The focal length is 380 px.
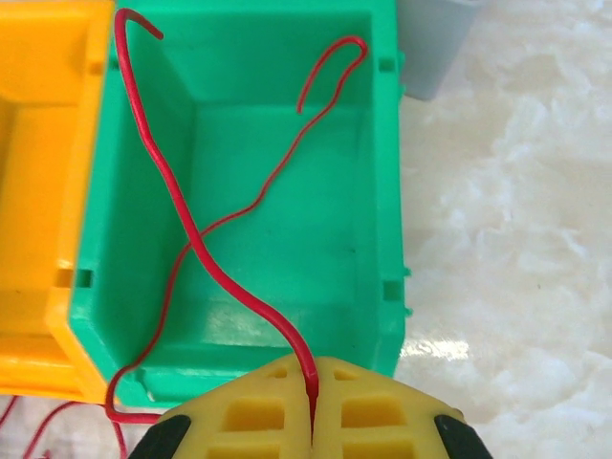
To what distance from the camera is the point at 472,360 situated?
0.199m

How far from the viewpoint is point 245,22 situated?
0.169 metres

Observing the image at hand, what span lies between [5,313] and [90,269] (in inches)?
5.00

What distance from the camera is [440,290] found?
20.7cm

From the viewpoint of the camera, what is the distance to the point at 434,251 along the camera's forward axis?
0.692 feet

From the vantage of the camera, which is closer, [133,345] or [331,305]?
[133,345]

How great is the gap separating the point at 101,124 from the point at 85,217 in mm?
38

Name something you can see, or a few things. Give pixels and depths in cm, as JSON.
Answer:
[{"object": "green plastic bin", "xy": [386, 191], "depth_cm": 13.9}]

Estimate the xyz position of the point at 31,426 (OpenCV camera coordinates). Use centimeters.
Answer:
(-15.3, 10.7, 20.7)

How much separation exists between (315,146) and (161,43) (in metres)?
0.097

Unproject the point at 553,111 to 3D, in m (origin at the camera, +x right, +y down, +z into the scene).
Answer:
(0.147, -0.073, 0.221)

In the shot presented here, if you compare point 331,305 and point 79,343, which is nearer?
point 79,343

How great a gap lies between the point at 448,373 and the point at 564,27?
0.222 meters

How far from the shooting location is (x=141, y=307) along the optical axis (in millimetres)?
171

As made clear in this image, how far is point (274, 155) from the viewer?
0.225m

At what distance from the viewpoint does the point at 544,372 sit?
0.196 metres

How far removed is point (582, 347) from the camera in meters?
0.197

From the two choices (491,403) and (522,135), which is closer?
(491,403)
